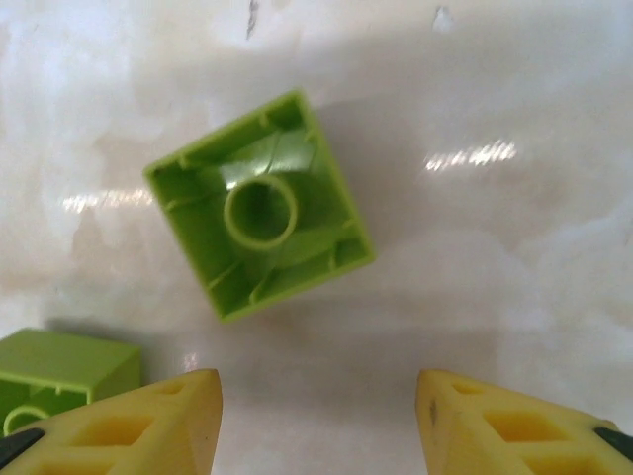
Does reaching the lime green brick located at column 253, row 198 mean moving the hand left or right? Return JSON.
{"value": "left"}

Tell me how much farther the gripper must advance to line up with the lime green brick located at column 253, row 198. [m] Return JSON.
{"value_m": 0.012}

